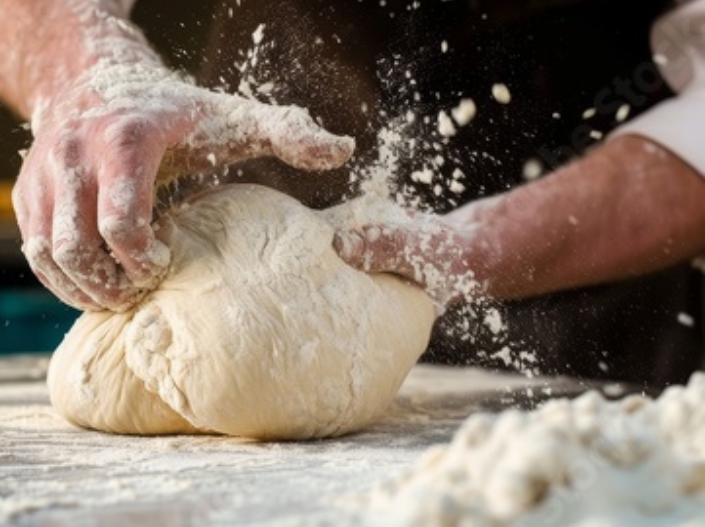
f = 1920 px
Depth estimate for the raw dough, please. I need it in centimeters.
114.9 cm
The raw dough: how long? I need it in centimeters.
23.6 cm
